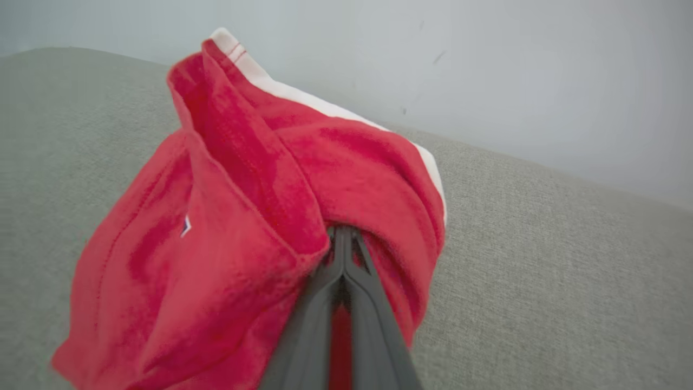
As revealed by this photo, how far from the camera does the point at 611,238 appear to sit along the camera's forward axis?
18.8 centimetres

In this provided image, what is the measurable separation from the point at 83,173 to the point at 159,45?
1.581 feet

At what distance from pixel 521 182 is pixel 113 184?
0.30 metres

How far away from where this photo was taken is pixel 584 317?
145 millimetres

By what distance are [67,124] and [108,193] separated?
11.2 centimetres

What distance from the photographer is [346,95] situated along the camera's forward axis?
1.372 feet

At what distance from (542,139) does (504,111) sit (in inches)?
2.46

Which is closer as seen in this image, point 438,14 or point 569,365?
point 569,365

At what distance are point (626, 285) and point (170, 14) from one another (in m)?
0.69

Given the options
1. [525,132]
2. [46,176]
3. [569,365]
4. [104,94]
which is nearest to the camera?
[569,365]

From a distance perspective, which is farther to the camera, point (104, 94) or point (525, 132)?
point (525, 132)

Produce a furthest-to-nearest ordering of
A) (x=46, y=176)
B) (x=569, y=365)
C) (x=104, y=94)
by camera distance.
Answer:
(x=104, y=94) > (x=46, y=176) > (x=569, y=365)

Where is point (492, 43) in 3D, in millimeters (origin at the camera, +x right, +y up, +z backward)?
(165, 168, -293)

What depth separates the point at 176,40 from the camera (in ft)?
1.63

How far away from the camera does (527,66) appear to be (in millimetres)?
293

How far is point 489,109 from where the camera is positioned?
34.4cm

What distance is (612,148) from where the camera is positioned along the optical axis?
1.016 feet

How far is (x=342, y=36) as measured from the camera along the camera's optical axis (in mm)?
359

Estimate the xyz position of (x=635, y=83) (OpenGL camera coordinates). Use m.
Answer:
(0.300, 0.114, -0.259)

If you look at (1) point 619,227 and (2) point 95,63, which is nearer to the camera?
(1) point 619,227

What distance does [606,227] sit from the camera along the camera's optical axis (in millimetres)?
194

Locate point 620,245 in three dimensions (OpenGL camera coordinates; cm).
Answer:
(20.0, -3.7, -18.5)

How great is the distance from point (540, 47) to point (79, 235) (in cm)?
42.4
